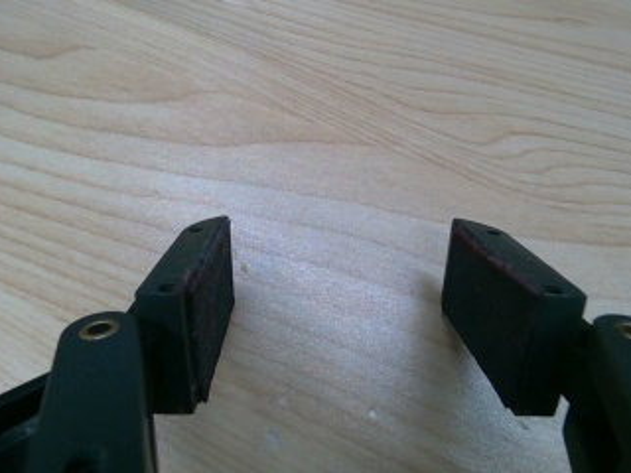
Q: Estimate depth: the surface at (432,282). A rough figure will do.
A: 114 mm
Q: In terms of distance to the camera, which is greater: the surface at (142,349) or the surface at (499,30)?
A: The surface at (499,30)
Q: Estimate how far from the lens the surface at (113,154) is. A rough figure will do.
A: 130 mm
Q: Compute the depth of the surface at (229,32) in camera coordinates. A rough figure will do.
A: 160 mm
Q: The surface at (499,30) to the surface at (229,32), how far? A rough figure will do.
A: 104 mm
